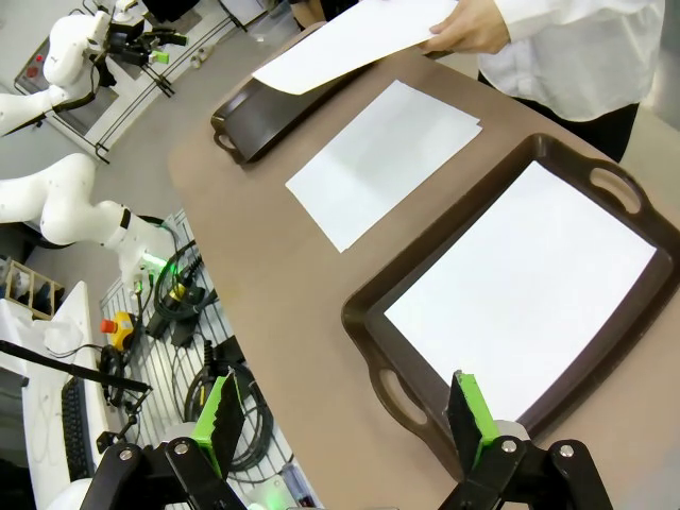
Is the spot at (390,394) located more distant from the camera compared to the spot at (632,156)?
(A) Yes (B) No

(B) No

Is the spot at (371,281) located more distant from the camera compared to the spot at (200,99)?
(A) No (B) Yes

(A) No

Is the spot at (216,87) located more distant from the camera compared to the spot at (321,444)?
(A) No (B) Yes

(B) Yes

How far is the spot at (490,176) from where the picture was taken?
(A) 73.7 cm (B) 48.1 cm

(B) 48.1 cm

